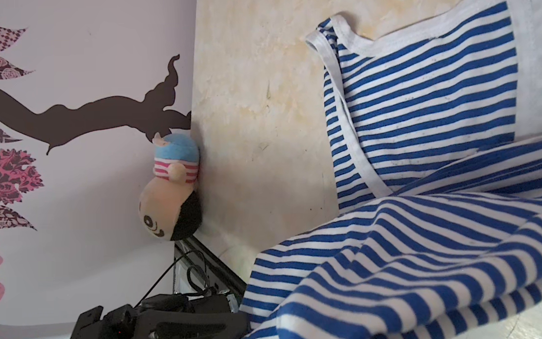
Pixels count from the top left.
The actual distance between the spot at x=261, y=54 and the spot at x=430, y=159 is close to 29 cm.
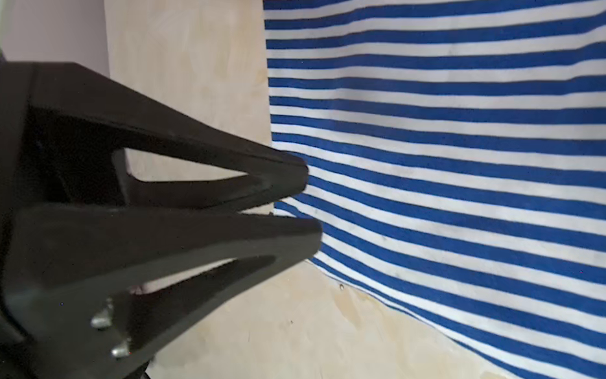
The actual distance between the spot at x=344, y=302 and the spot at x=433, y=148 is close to 11 cm.
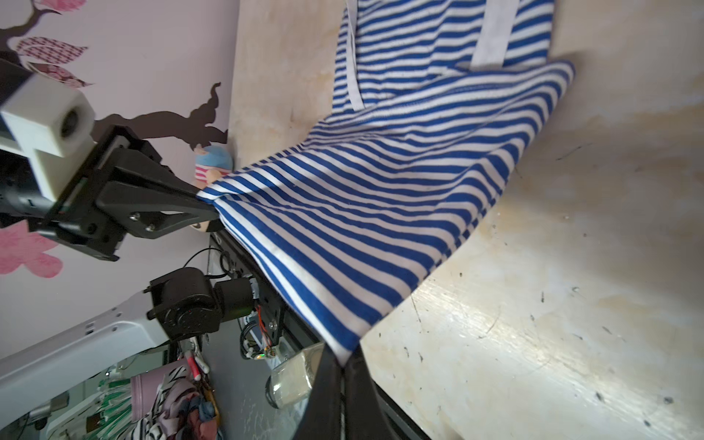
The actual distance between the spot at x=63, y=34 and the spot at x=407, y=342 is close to 72 cm.
